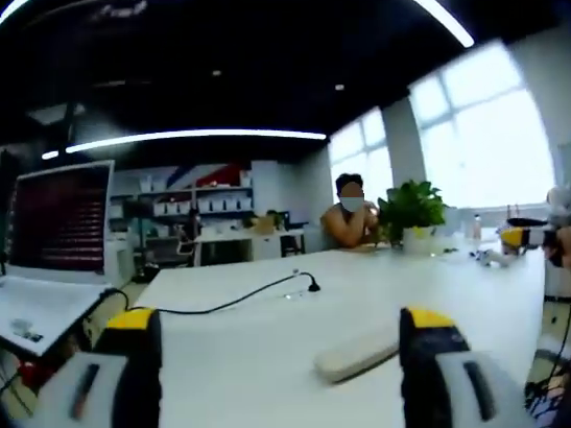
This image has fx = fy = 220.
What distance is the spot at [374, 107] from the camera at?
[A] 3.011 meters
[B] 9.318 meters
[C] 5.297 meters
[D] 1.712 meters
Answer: A
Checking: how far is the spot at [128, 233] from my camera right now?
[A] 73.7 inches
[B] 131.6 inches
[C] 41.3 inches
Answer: B
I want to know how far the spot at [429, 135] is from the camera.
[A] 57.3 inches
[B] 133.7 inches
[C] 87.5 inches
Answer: C
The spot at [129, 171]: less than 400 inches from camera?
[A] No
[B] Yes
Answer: B
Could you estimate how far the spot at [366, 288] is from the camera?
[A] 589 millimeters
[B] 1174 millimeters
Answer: A
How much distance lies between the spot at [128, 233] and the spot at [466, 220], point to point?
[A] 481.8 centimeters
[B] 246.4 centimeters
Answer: A
